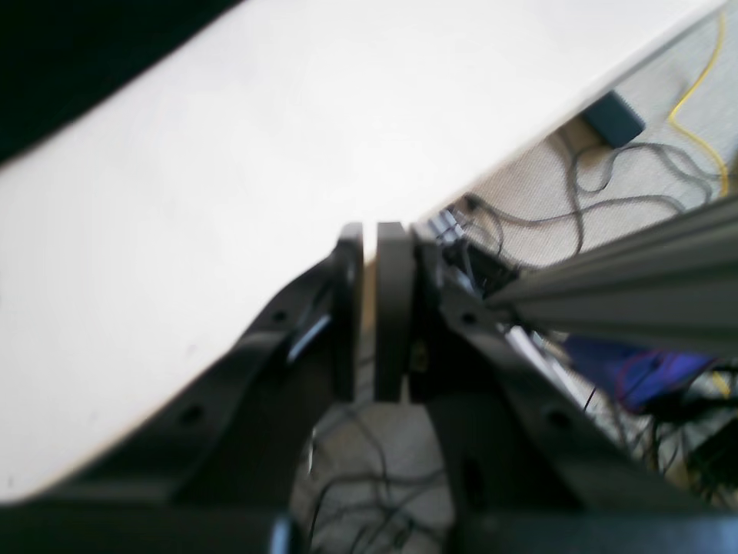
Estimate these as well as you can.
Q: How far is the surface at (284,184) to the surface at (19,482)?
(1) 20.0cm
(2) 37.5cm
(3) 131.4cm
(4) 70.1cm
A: (1)
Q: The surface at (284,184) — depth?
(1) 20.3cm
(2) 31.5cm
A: (1)
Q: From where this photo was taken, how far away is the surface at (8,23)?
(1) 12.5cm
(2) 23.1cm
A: (2)
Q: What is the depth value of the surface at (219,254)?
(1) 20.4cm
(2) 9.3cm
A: (1)
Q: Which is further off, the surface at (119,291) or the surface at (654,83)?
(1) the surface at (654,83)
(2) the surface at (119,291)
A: (1)
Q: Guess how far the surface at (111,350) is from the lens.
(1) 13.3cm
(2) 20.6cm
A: (2)
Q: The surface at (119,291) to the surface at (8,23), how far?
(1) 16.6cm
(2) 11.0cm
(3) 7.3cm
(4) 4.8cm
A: (1)
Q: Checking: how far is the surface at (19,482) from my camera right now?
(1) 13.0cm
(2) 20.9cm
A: (2)
